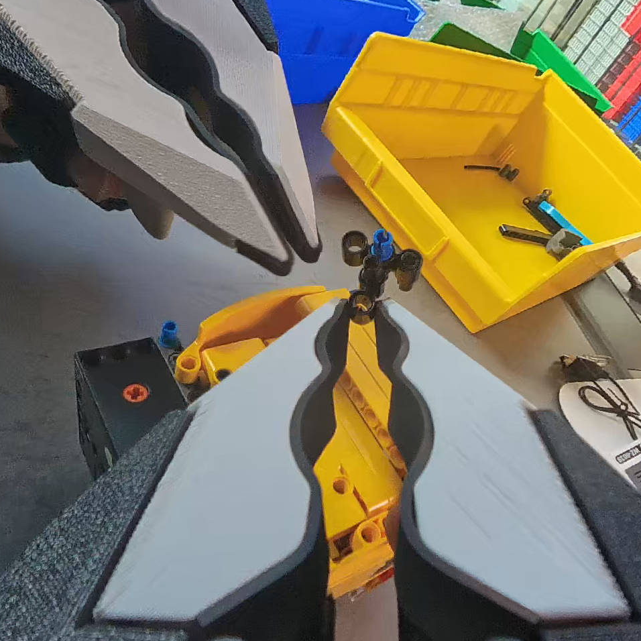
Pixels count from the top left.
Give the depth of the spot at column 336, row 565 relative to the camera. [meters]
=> 0.146 m
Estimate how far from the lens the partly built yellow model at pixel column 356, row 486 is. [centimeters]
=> 16.0 cm
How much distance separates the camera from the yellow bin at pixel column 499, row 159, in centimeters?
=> 61.8 cm
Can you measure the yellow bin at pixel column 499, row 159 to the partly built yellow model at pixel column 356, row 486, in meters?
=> 0.550 m
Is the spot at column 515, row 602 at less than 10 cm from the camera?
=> yes
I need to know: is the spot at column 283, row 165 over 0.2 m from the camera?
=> no
